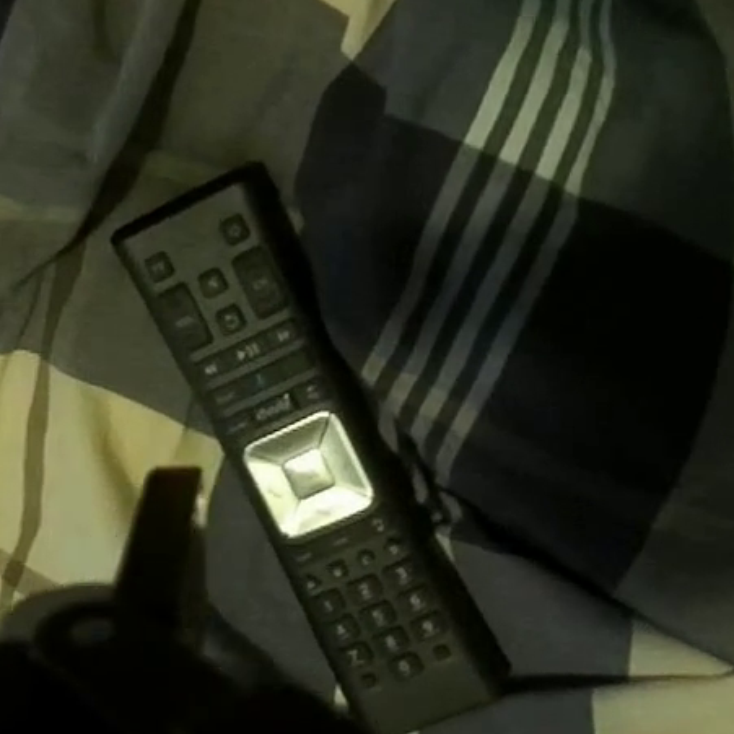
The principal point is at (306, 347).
> Report x, y, z in inches for the black remote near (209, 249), relative to the camera, with axes x right, y up, z backward.
(-1.2, 1.2, -14.2)
